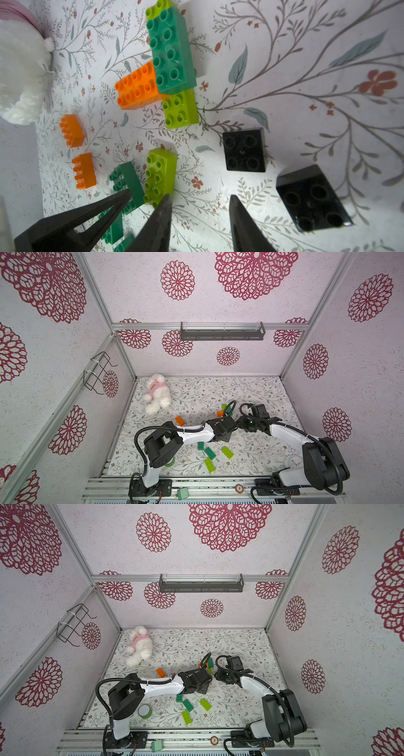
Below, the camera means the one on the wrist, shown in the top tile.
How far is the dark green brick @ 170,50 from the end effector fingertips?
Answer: 11.4 cm
